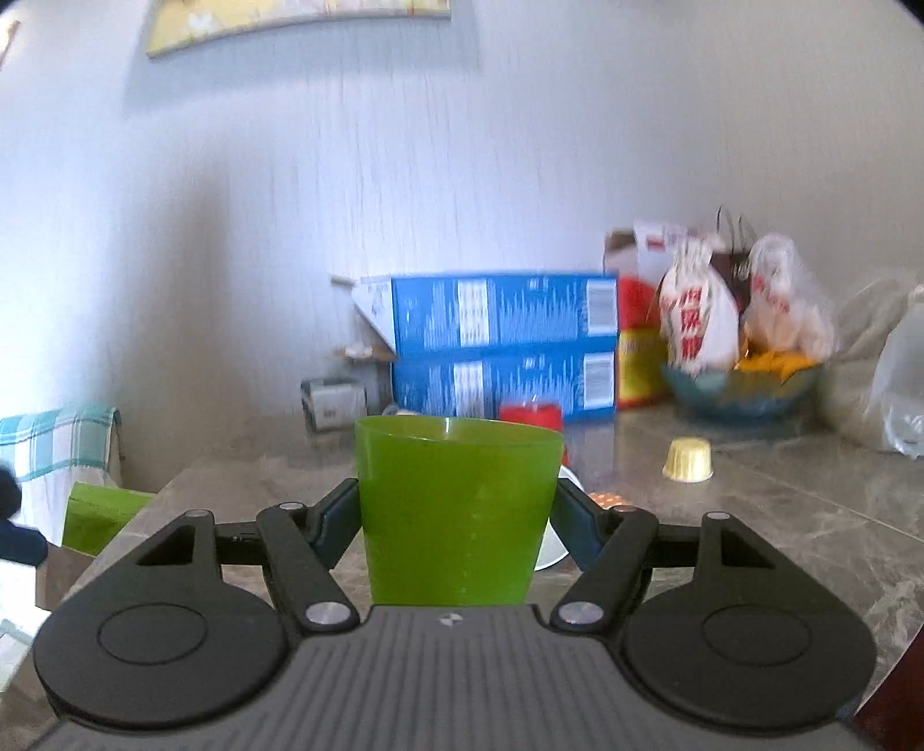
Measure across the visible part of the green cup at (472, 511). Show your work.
Real span ~ 5.6 cm
Opposite edges: (360, 510), (550, 513)
Span in the image = sqrt((550 - 360)**2 + (513 - 510)**2) = 190 px
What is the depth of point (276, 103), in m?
0.658
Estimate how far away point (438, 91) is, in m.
0.724
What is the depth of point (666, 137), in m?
0.843
